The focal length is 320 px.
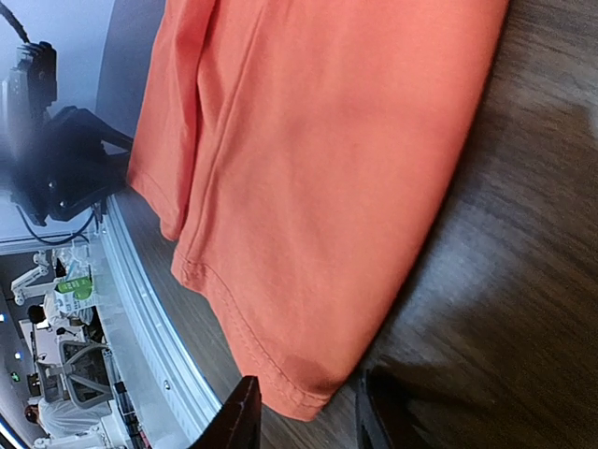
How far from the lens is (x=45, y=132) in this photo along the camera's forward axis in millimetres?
191

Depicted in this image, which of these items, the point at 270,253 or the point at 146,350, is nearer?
the point at 270,253

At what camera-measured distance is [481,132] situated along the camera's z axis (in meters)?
0.06

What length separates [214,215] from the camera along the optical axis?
132 millimetres

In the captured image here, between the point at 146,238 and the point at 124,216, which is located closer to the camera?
the point at 146,238

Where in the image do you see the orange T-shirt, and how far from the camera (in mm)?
(318,186), 93 mm

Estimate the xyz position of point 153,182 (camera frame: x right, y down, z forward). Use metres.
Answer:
(-0.099, -0.026, 0.193)

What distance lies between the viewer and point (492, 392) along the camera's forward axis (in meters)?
0.06

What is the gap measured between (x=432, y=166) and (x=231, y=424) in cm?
7.7

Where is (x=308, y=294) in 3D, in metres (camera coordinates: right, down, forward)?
(0.002, 0.022, 0.097)

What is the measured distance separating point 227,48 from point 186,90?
0.03 meters

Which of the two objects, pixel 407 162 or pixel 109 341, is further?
pixel 109 341

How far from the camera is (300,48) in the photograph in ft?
0.30

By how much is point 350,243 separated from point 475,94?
5.0cm

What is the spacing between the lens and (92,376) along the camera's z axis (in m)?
1.60

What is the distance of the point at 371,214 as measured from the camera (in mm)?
81

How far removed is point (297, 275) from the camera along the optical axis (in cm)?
10.0

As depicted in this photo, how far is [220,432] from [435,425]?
0.06 meters
